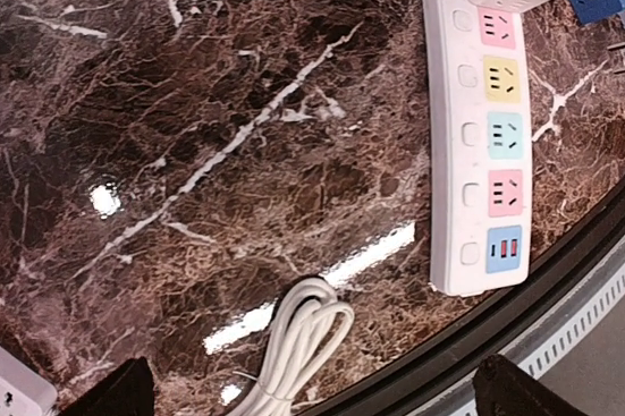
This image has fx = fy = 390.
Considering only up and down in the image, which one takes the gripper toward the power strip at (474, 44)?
up
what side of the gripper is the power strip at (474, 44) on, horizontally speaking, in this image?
right
